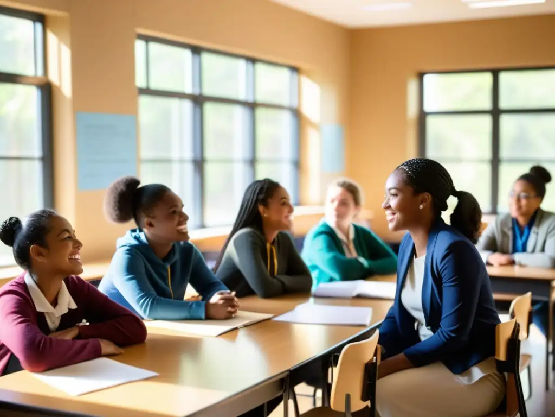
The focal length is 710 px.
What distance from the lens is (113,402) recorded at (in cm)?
189

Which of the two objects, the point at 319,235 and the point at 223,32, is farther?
the point at 223,32

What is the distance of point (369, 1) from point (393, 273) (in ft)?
12.4

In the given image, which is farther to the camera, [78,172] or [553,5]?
[553,5]

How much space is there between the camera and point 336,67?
27.2 feet

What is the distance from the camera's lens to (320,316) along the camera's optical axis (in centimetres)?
297

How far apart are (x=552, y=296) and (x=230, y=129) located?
374 cm

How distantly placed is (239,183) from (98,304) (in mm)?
4661

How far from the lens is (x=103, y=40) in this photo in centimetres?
511

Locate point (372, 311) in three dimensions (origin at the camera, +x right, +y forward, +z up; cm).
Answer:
(41, 311, -45)

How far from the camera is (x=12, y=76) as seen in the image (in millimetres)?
4633

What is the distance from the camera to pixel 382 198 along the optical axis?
8.48 metres

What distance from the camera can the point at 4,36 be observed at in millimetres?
4594

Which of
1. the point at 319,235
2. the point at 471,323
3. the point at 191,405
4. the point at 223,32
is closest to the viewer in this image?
the point at 191,405

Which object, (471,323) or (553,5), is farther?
(553,5)

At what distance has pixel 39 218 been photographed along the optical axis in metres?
2.42

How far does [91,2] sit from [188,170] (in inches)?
75.4

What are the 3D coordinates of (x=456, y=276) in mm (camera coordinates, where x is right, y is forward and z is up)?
(620, 2469, -235)

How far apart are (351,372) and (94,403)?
0.80m

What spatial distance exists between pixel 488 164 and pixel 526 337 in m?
5.25

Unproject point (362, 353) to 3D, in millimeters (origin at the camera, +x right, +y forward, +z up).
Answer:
(271, 2260, -458)

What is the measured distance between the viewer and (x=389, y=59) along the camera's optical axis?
8.38m

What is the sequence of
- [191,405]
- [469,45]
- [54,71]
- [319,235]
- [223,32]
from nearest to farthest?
[191,405], [319,235], [54,71], [223,32], [469,45]
